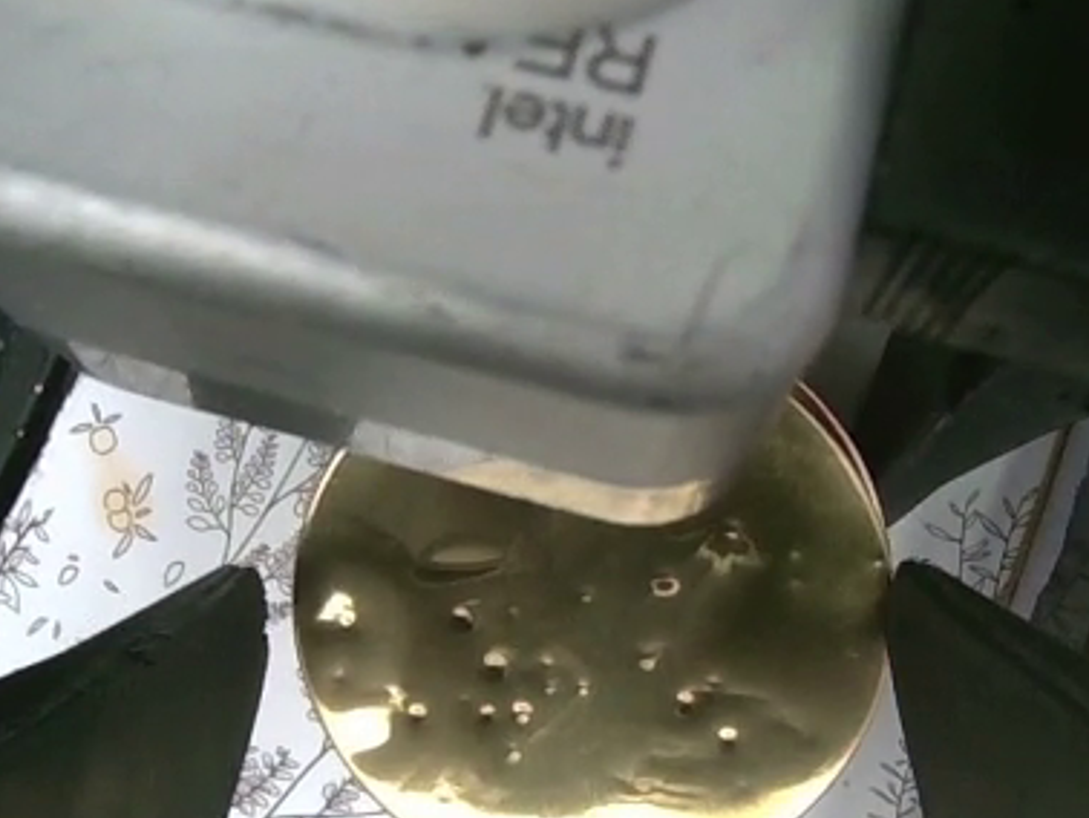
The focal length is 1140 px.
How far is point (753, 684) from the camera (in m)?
0.154
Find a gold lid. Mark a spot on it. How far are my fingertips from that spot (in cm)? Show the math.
Where the fingertips would meet: pixel (575, 593), depth ≈ 14.9 cm
Gold lid: pixel (594, 707), depth ≈ 15.5 cm
Ahead = object depth - fingertip depth = 15.5 - 14.9 = 0.6 cm
Right of the fingertips ≈ 0.3 cm
Down from the fingertips ≈ 1.6 cm
Distance = sqrt(ahead^2 + right^2 + down^2) = sqrt(0.6^2 + 0.3^2 + 1.6^2) = 1.7 cm
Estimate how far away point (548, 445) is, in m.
0.050
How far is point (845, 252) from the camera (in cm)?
4.2
